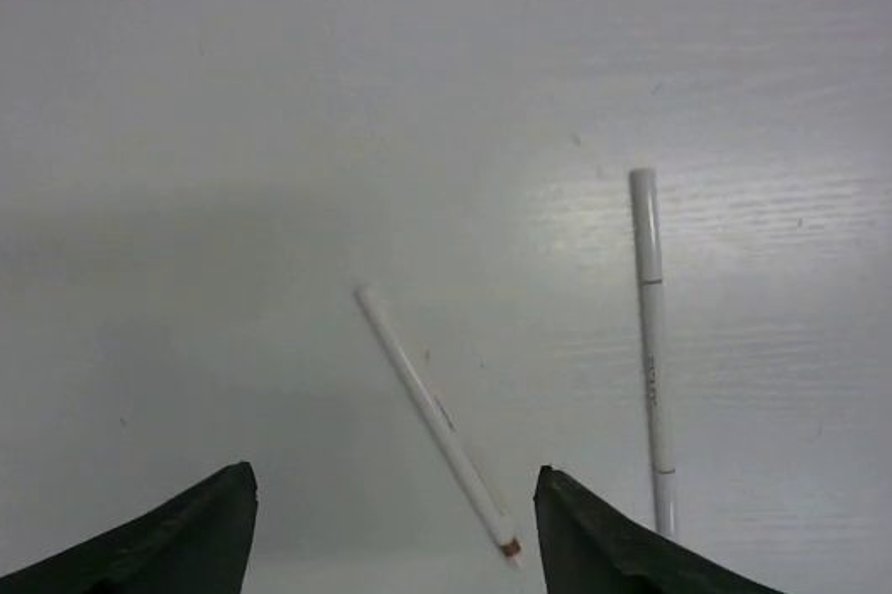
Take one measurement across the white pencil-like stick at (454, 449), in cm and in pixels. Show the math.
Real size ~ 12.6 cm
Endpoints: (360, 287), (521, 563)
Apparent size = sqrt((521 - 360)**2 + (563 - 287)**2) = 320 px
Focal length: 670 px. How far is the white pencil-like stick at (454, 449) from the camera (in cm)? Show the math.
Distance from the camera = focal length * real size / apparent size = 670 * 12.6 / 320 = 26.4 cm
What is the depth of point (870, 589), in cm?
26.7
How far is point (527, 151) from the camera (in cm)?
23.1
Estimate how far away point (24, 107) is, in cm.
23.0
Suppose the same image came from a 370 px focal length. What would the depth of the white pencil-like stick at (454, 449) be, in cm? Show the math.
Distance from the camera = focal length * real size / apparent size = 370 * 12.6 / 320 = 14.6 cm
